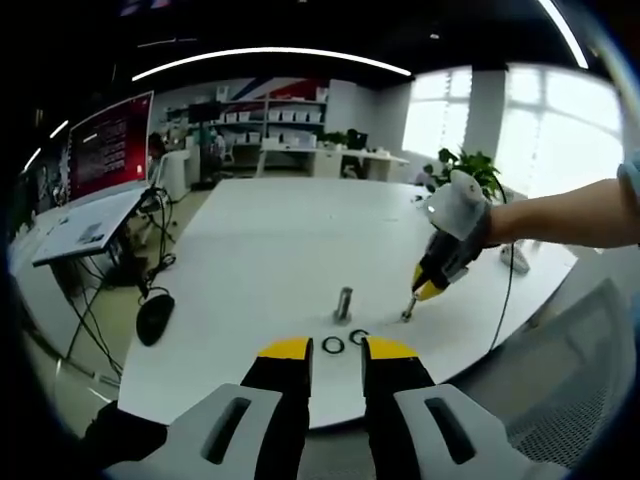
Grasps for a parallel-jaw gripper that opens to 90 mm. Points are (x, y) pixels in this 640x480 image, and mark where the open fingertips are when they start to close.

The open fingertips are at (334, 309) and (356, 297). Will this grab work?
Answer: Yes

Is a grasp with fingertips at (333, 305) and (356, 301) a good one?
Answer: Yes

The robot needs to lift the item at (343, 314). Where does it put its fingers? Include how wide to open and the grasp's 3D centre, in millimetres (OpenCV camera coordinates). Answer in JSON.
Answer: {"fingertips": [[333, 301], [355, 303]], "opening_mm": 38, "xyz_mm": [18, 95, 338]}

